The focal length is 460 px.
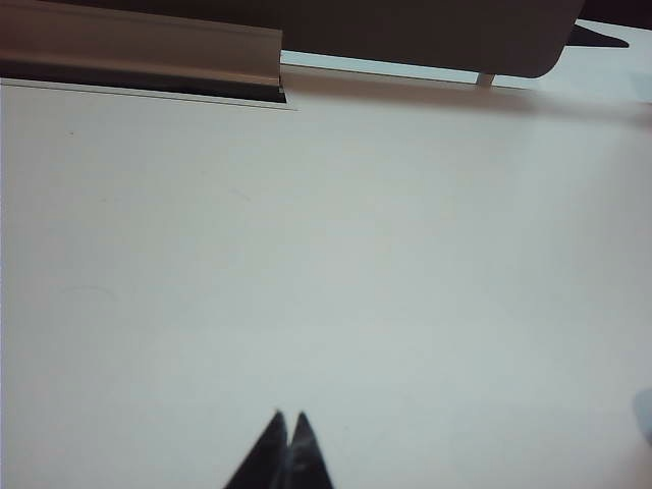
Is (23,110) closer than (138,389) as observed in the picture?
No

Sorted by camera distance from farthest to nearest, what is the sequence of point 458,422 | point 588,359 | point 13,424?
point 588,359
point 458,422
point 13,424

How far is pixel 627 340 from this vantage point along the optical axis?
0.307 metres

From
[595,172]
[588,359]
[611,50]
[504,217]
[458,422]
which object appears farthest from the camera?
[611,50]

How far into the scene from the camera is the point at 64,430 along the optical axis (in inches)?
8.00

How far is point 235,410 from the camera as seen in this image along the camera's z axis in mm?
224

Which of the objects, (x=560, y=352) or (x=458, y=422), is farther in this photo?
(x=560, y=352)

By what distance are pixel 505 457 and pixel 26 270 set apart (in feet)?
0.925

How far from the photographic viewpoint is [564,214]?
0.430 m

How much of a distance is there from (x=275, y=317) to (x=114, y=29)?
44.4 cm

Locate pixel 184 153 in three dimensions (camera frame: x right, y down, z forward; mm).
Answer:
(-132, -81, 408)

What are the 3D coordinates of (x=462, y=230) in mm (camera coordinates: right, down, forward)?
(105, -12, 380)

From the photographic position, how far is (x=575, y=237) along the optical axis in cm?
39.9

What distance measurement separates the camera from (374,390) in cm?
24.5

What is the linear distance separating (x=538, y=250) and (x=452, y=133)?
0.699 feet

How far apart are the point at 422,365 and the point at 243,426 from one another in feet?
0.342

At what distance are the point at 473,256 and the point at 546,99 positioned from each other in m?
0.470

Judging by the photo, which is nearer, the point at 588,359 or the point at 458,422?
the point at 458,422

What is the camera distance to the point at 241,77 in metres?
0.573

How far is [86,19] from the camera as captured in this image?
0.521m

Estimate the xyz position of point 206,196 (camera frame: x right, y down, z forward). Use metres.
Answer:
(-0.100, -0.039, 0.361)

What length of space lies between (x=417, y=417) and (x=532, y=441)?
0.059 m

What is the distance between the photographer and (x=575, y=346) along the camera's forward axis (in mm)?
295
